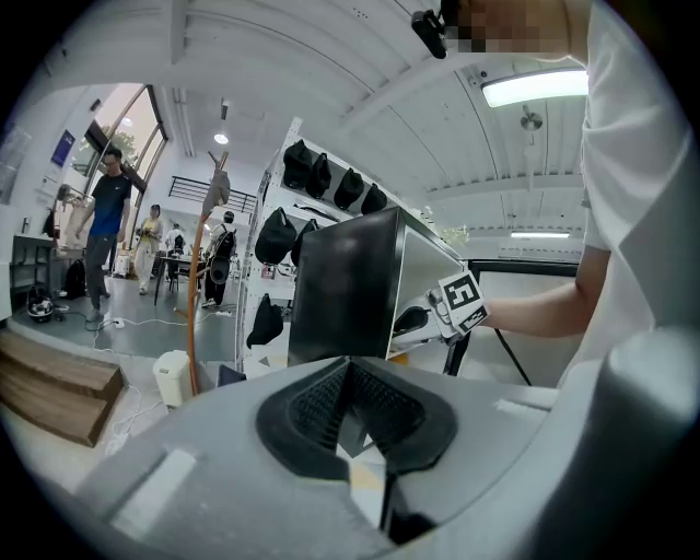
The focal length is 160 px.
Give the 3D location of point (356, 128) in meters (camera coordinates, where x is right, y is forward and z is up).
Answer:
(0.062, 1.593, 1.800)

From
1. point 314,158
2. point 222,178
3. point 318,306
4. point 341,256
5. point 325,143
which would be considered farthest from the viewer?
point 325,143

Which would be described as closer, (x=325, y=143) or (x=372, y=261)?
(x=372, y=261)

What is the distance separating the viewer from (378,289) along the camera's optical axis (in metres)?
0.248

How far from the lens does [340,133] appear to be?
64.08 inches

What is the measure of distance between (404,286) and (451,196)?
2849 mm

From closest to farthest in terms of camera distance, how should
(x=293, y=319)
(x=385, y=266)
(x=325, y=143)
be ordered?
1. (x=385, y=266)
2. (x=293, y=319)
3. (x=325, y=143)

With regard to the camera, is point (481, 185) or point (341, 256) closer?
point (341, 256)

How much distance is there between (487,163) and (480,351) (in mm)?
2656

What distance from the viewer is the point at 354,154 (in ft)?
6.275

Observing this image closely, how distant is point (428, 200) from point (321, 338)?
133.03 inches

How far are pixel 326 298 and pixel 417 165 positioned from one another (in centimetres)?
275.6

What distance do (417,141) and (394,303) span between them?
244.2 cm

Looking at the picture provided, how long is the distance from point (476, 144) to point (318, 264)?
2.502 m

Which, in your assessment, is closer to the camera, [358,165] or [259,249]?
[259,249]

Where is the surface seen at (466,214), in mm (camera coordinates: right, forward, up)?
(2656, 3213, 1437)

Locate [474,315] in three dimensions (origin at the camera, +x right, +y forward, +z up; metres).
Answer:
(0.201, 0.229, -0.063)

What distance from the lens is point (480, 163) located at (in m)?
1.683

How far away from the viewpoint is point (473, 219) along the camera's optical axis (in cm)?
334.2

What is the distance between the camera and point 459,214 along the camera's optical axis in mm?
3307

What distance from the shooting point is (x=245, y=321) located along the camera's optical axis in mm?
673

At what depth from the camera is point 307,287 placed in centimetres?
41.9

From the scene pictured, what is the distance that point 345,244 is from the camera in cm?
31.7
